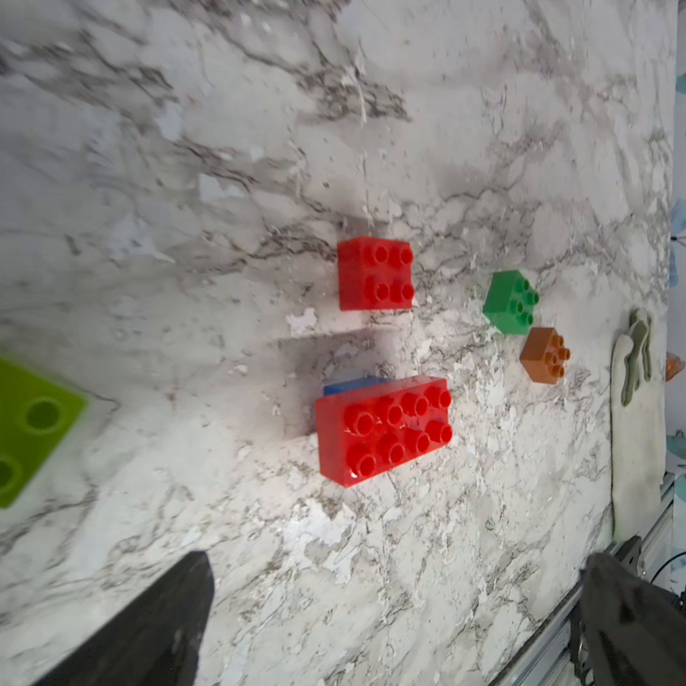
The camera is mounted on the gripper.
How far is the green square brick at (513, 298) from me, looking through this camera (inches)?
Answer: 10.4 in
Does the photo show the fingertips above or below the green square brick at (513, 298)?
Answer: Below
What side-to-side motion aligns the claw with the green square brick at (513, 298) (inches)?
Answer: Right by 3.2 in
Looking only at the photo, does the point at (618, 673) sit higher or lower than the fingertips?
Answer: Lower
